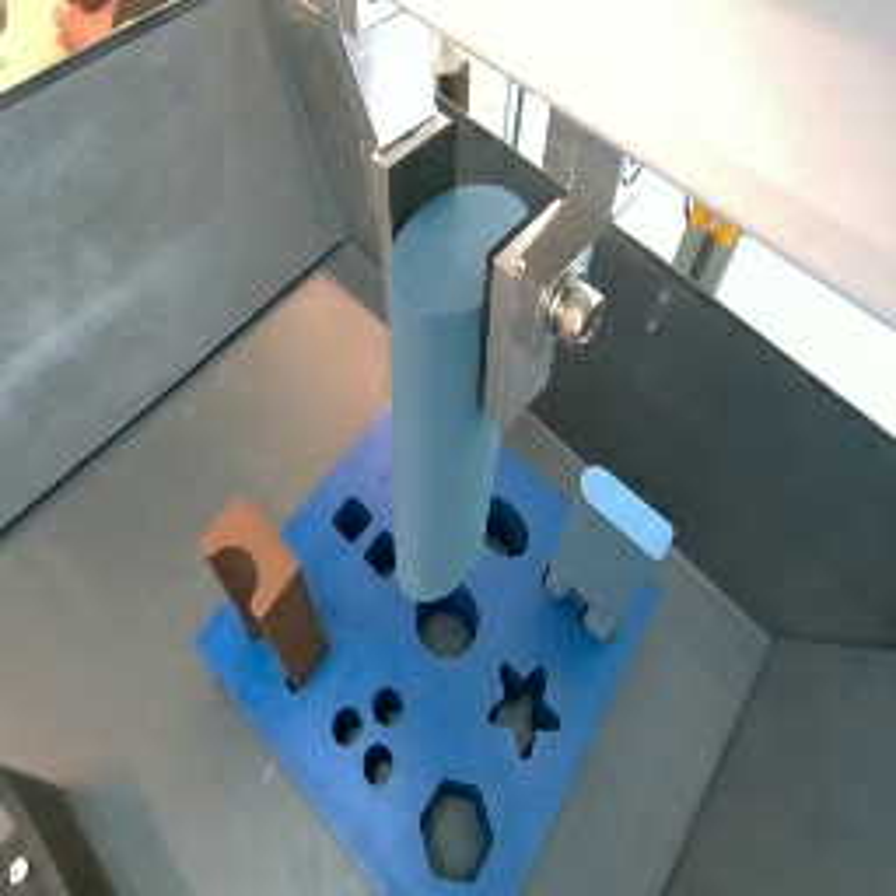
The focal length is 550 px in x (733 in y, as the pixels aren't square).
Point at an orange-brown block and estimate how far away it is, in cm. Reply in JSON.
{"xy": [267, 582], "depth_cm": 27.3}
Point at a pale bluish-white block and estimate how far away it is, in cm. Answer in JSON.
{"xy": [446, 446], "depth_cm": 14.4}
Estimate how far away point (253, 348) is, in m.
0.528
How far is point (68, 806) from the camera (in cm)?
36.0
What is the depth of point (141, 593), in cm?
42.5
